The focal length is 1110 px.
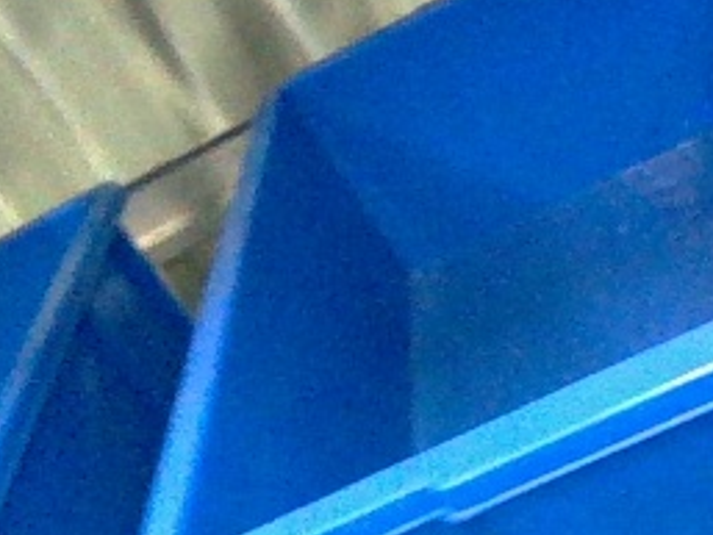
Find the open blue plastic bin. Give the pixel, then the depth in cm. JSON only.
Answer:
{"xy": [647, 400], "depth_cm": 29.3}

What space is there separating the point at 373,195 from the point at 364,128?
47mm

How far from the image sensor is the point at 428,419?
0.647 metres

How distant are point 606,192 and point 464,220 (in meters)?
0.102

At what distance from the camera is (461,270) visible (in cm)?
77.4

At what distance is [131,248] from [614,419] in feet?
1.565

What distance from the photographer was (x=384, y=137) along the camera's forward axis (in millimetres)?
773

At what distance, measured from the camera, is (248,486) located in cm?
44.4

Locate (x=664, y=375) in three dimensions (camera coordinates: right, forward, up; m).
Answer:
(0.084, 0.295, -0.029)

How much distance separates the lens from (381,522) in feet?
1.061

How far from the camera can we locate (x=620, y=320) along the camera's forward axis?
626 mm

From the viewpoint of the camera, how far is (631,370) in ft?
0.997

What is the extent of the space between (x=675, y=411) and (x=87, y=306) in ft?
1.374

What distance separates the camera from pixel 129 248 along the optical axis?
721mm

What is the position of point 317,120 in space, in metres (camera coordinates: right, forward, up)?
(-0.023, 0.774, 0.098)
